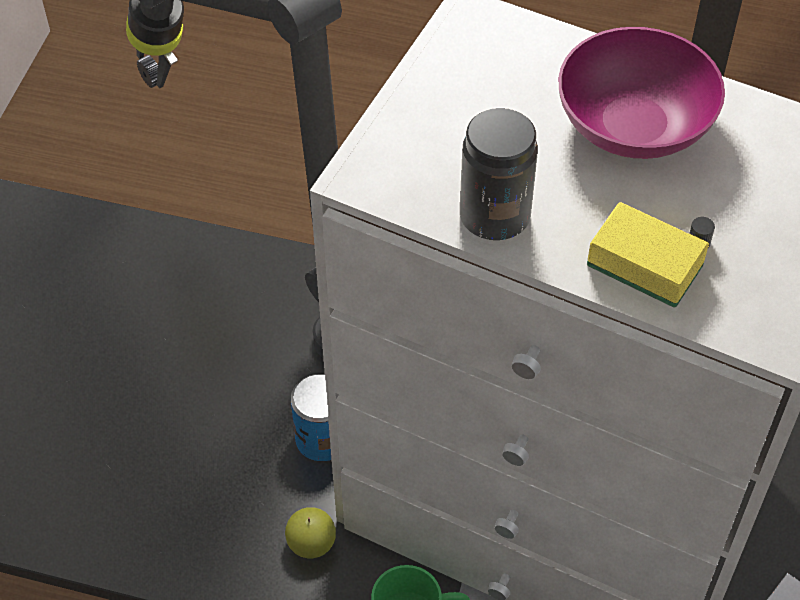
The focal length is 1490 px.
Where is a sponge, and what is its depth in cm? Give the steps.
Pixel: (647, 254)
Edges: (599, 231), (695, 277)
Size in the image = sqrt((695 - 599)**2 + (277 - 231)**2) = 106 px
True size ~ 9.4 cm
Distance from the camera = focal length * true size / size in the image = 1490 * 9.4 / 106 = 132.1 cm
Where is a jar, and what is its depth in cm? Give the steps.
Pixel: (498, 174)
Edges: (495, 239), (502, 108)
Size in the image = sqrt((502 - 495)**2 + (239 - 108)**2) = 131 px
True size ~ 12.4 cm
Distance from the camera = focal length * true size / size in the image = 1490 * 12.4 / 131 = 141.0 cm
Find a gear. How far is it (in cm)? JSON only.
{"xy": [148, 70], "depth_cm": 208.7}
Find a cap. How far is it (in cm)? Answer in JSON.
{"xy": [703, 229], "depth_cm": 134.3}
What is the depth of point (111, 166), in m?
3.267
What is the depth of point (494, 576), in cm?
182.0
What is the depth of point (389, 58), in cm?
345.9
